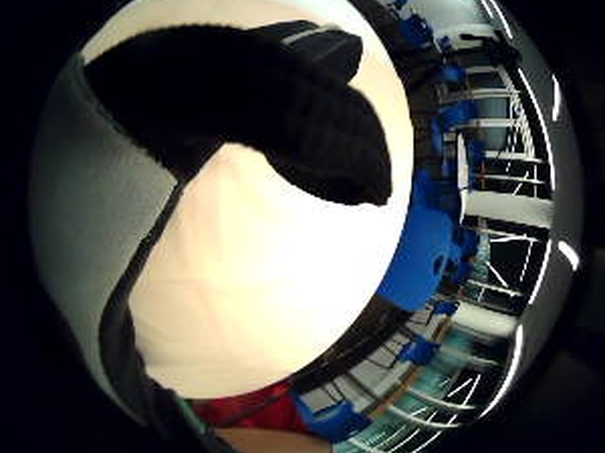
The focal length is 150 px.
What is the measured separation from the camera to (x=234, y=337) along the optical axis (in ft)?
0.542

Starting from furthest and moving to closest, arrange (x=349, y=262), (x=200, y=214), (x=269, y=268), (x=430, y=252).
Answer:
(x=430, y=252), (x=349, y=262), (x=269, y=268), (x=200, y=214)

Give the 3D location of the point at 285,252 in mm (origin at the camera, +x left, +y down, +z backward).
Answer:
(20, 31, -179)

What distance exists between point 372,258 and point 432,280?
447 mm

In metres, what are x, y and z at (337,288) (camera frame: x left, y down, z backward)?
(-0.060, 0.108, -0.247)

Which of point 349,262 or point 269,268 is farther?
point 349,262

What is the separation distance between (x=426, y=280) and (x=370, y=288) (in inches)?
14.68

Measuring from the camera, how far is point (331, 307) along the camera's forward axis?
251 mm

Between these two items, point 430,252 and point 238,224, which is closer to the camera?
point 238,224

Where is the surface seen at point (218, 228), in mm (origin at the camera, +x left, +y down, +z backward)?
(81, 2, -136)

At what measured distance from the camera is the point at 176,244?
0.117 m

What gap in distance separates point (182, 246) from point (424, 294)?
2.418 ft

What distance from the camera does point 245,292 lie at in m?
0.162

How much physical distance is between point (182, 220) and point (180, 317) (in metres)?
0.114

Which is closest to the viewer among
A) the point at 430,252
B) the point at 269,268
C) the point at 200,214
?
the point at 200,214

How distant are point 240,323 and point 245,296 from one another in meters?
0.043

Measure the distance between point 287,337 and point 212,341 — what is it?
115mm

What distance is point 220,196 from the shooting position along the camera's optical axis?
13.1 cm

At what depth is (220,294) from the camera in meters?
0.148

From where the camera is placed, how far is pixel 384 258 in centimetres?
31.0

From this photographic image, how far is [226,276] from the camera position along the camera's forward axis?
14.8cm

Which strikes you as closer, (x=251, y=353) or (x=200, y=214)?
(x=200, y=214)

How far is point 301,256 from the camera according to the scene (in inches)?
7.58
